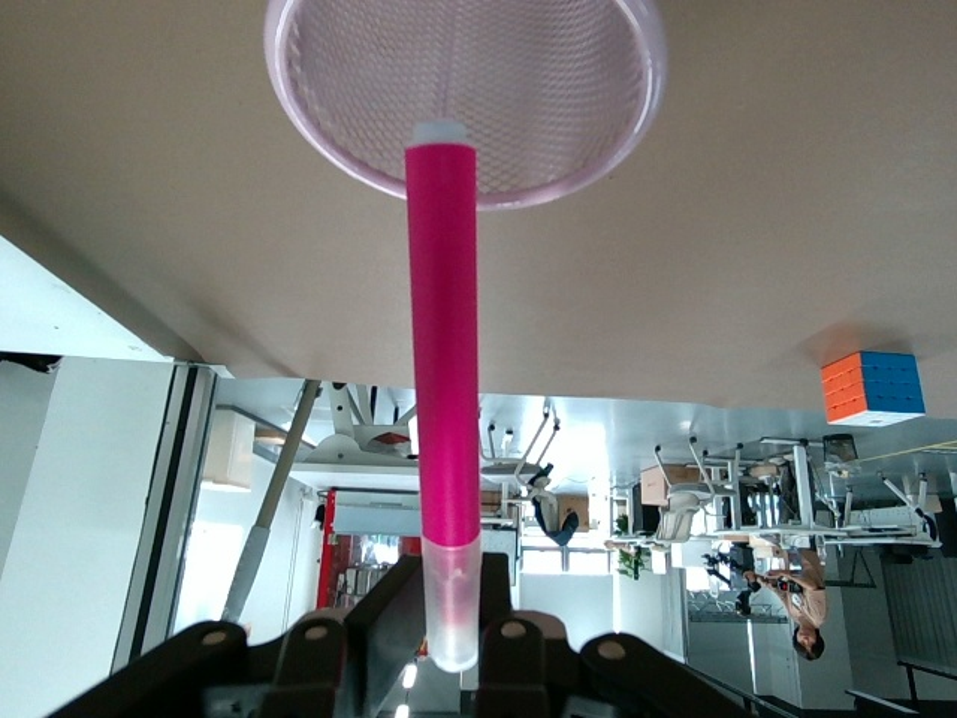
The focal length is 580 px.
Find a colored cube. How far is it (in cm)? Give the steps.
Pixel: (871, 389)
Edge pixels: (873, 352), (873, 425)
Span in the image = 425 - 352 = 73 px
Actual span ≈ 7.2 cm
Depth = focal length × actual span / span in the image = 580 × 7.2 / 73 = 57.2 cm
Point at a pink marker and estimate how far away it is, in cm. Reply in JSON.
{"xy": [444, 344], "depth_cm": 12.7}
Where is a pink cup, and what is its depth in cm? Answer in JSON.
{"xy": [598, 135], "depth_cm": 15.2}
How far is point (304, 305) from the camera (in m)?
0.496
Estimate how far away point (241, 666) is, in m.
0.105
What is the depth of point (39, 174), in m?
0.328
